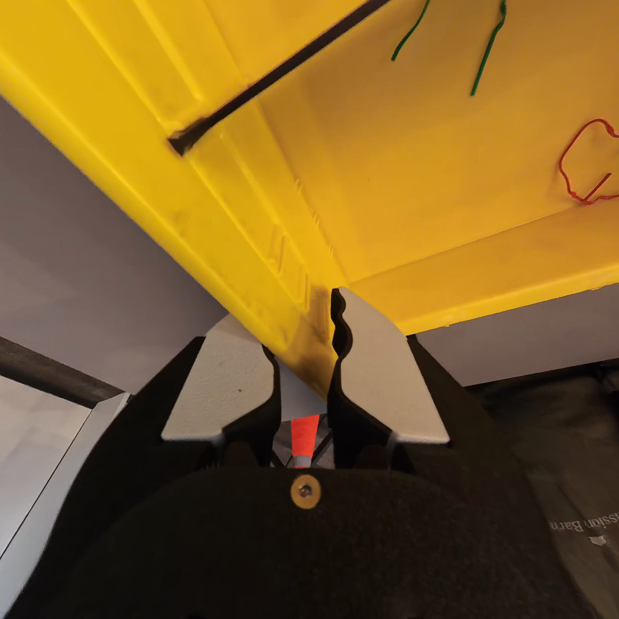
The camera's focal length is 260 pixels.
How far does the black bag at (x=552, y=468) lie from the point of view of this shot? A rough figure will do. 0.29 meters
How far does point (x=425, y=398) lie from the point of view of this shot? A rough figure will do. 0.07 meters
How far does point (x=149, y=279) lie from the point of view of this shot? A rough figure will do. 0.21 meters
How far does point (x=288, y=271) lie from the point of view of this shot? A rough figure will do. 0.11 meters
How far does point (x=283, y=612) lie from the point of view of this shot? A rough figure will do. 0.04 meters
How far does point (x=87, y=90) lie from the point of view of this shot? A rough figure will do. 0.05 meters
